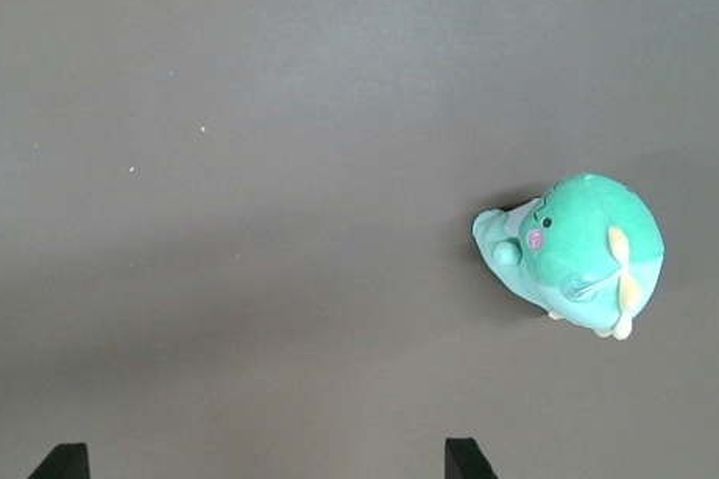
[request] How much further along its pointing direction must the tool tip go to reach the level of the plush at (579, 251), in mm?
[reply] That'd be 290 mm.
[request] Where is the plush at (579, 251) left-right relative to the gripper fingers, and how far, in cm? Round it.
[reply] 22 cm right to line up with the plush at (579, 251).
